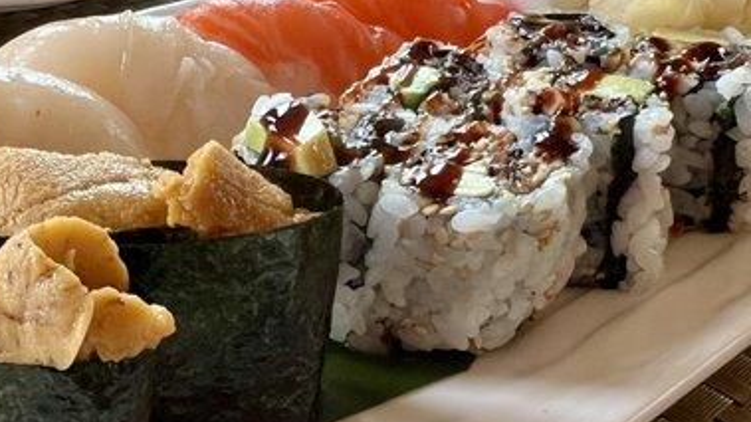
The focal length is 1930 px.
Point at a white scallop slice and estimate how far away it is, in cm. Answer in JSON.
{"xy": [149, 76], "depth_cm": 35.6}
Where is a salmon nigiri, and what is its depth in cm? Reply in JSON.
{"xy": [294, 38], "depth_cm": 37.9}
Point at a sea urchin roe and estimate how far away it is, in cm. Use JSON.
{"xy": [44, 302], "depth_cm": 24.3}
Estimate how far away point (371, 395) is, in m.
0.296
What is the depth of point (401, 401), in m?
0.295
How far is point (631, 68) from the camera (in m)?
0.334
